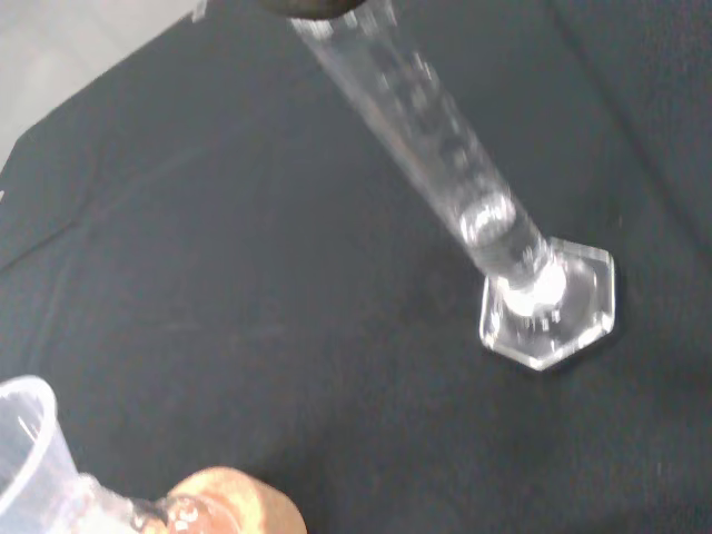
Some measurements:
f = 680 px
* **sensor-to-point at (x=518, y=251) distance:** 25.4 centimeters.
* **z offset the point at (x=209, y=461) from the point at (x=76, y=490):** 11.4 centimeters.
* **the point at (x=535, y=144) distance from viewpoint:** 35.0 centimeters.
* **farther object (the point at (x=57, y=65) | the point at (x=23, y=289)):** The point at (x=57, y=65).
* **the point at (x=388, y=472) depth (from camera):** 28.3 centimeters.
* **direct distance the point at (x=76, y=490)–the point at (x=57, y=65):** 155.2 centimeters.
